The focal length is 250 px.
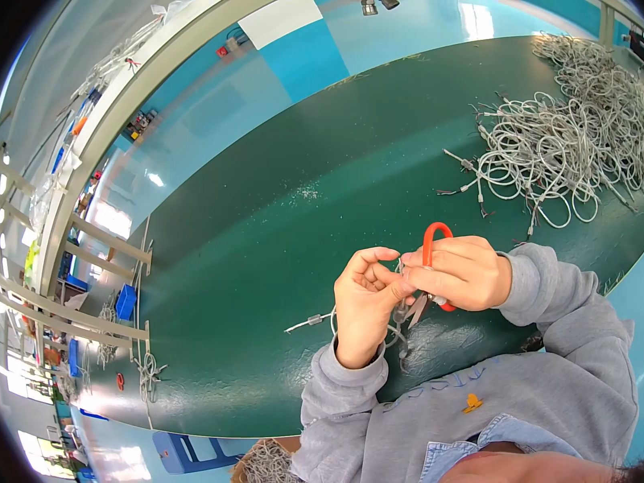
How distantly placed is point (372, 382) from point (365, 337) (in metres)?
0.085

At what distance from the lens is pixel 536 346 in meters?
0.269

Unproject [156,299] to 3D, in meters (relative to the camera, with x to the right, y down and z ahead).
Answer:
(-0.610, 0.203, 0.740)

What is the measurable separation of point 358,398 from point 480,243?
0.719ft

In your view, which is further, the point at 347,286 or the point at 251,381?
the point at 251,381

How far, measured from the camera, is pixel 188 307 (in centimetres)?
64.0

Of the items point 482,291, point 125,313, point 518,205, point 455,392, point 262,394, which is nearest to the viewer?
point 482,291

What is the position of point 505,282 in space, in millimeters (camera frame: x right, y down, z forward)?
(179, 39, 190)

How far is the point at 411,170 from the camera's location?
1.675 ft

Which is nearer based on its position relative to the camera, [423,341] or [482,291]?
[482,291]

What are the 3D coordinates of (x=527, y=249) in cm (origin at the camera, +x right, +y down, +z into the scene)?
(24.6, 0.7, 22.1)

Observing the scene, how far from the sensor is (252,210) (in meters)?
0.675

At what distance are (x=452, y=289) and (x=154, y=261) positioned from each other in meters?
1.040

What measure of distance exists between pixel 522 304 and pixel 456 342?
0.568 ft

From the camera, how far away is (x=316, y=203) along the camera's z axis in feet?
1.914

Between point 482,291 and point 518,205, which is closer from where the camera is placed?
point 482,291

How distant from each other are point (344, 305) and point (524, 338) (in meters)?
0.327

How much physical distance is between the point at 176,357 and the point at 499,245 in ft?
2.860

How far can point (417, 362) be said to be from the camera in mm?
357

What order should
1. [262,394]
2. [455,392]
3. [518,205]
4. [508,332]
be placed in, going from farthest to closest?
[262,394] > [518,205] > [508,332] > [455,392]

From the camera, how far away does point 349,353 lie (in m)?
0.241

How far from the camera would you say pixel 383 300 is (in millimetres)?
231

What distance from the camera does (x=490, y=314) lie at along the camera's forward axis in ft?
1.103
